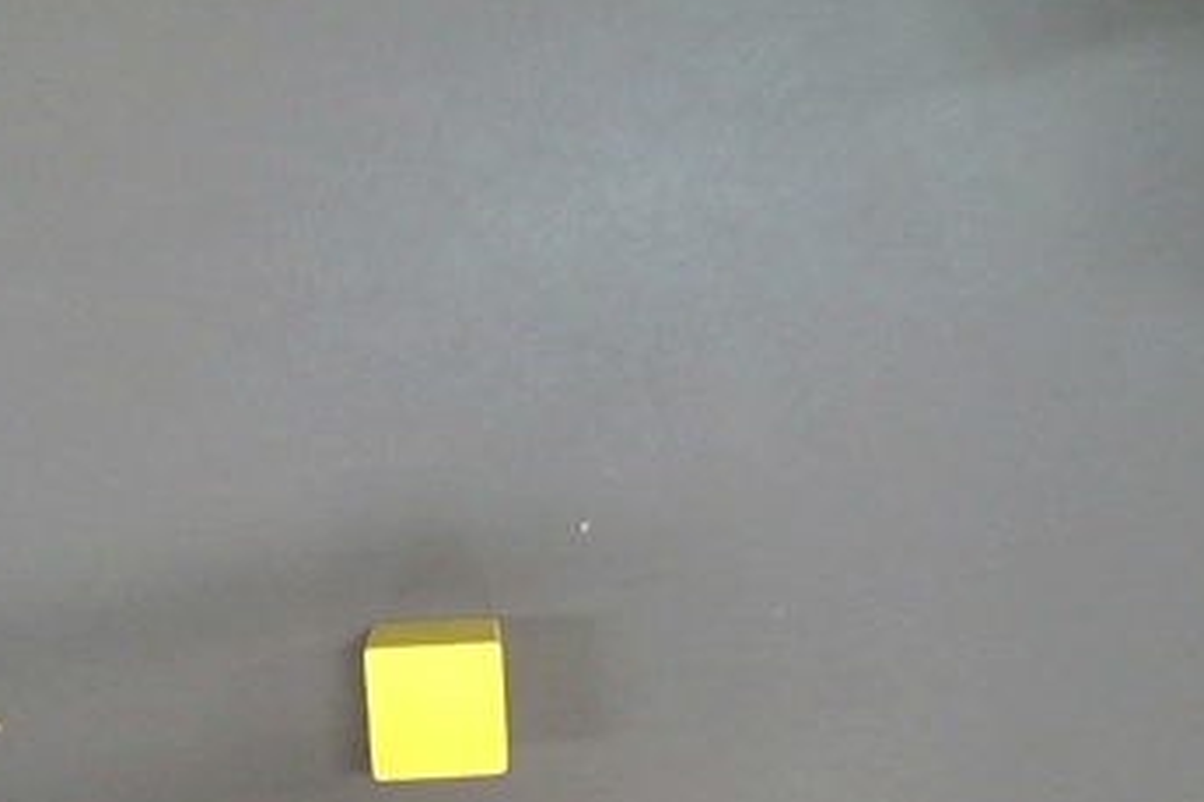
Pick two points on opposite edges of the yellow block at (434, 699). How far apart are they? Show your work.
Physical span: about 4.8 cm
Opposite edges: (369, 704), (502, 695)
Apparent span = sqrt((502 - 369)^2 + (704 - 695)^2) = 133 px
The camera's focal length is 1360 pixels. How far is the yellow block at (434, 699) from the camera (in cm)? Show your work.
Distance from the camera = focal length * physical span / apparent span = 1360 * 4.8 / 133 = 49.1 cm
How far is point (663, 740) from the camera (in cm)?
53.1
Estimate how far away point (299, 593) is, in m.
0.523
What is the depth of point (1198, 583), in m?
0.517
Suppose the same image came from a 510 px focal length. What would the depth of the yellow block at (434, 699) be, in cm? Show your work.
Distance from the camera = focal length * physical span / apparent span = 510 * 4.8 / 133 = 18.4 cm
